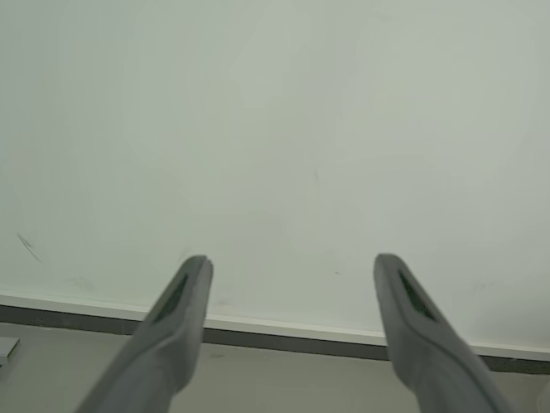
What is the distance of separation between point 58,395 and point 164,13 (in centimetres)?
60.6

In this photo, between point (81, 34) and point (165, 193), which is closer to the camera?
point (81, 34)

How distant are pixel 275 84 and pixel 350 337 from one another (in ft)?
1.63

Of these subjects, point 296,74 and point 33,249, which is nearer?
point 296,74

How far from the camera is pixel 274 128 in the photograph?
2.038 feet

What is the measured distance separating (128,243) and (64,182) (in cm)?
13.9

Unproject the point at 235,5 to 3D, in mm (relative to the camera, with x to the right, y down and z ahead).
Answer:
(-52, -268, 555)

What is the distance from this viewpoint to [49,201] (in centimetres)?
66.1

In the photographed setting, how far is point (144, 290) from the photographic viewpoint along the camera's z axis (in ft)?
2.41

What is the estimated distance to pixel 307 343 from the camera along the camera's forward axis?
2.611 ft

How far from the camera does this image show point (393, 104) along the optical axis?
610 millimetres

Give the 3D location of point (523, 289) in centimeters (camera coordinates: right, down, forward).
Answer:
(47.9, 15.8, 75.1)

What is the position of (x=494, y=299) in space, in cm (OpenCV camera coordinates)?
(42.6, 18.1, 76.2)

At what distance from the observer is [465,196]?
0.67 meters

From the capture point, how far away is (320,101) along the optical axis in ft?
1.99

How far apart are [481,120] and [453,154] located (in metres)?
0.06

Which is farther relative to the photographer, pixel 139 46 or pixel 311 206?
pixel 311 206

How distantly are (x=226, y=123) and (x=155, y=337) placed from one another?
56.0cm

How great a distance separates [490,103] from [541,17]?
0.13 m

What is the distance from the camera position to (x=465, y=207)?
2.230ft

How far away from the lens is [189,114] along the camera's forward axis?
610 mm
